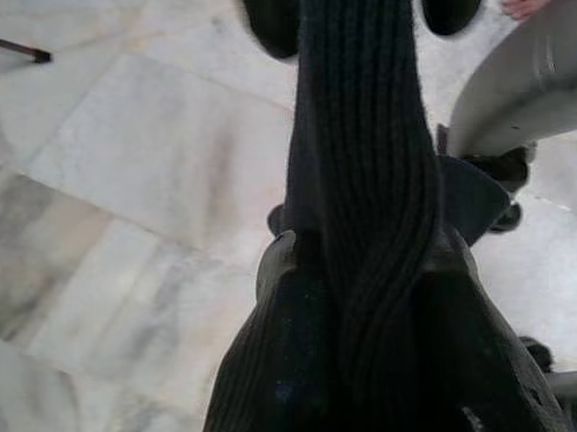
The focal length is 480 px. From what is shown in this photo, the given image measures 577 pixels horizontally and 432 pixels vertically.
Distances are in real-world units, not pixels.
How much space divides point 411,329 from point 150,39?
1061 millimetres

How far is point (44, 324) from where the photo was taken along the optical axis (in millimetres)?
956

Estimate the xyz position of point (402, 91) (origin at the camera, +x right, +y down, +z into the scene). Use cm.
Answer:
(1.4, -1.6, 5.9)

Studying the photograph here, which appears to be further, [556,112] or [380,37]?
[556,112]

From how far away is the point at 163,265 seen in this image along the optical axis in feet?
3.01

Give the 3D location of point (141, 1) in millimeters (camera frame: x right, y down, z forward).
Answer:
(-303, -447, 1025)

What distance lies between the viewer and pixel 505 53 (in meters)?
0.36

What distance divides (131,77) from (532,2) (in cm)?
79.3

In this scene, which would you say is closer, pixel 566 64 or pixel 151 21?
pixel 566 64

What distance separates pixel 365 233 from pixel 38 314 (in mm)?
1045

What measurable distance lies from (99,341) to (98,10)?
68.3 centimetres

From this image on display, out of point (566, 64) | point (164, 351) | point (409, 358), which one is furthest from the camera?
point (164, 351)

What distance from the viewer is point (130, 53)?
3.314 ft

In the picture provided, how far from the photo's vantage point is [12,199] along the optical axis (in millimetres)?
1013

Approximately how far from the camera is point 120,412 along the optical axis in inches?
35.14

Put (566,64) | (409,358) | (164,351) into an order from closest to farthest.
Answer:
(409,358) → (566,64) → (164,351)

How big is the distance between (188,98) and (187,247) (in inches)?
11.76

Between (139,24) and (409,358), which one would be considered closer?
(409,358)

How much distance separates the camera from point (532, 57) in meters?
0.33

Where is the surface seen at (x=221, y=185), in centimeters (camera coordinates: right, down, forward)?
(-12.4, -5.8, 92.2)

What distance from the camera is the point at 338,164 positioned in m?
0.06

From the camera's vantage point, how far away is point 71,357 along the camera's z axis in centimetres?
93.3

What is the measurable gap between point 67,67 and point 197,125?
1.045 ft
